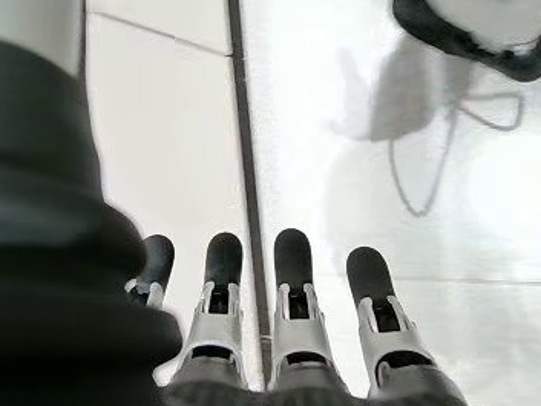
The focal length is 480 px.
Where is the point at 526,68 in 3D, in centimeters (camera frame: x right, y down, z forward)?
(27.6, -14.9, 54.0)

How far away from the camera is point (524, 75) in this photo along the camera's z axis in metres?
0.548

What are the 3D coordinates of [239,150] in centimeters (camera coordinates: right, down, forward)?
(-4.2, -7.2, 64.9)

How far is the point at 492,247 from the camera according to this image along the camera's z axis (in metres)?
0.612

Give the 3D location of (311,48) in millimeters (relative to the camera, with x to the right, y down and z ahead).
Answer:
(56, -212, 643)

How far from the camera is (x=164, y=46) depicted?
488 millimetres

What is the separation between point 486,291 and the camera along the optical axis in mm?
622

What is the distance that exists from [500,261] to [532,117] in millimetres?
173

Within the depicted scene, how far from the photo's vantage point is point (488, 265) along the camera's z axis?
24.26 inches

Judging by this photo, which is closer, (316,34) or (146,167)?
(146,167)

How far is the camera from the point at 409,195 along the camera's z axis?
631mm

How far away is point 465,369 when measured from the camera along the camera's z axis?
0.645m

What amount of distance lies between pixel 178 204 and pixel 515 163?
39.3 cm

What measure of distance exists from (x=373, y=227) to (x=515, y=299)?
17.6 cm

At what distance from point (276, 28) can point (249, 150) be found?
0.576 ft

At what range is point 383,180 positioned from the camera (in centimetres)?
63.8

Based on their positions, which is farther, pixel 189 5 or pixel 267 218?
pixel 267 218

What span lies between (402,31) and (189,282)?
15.88 inches

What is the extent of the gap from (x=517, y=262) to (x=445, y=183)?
0.119 m

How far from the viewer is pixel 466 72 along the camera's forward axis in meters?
0.592
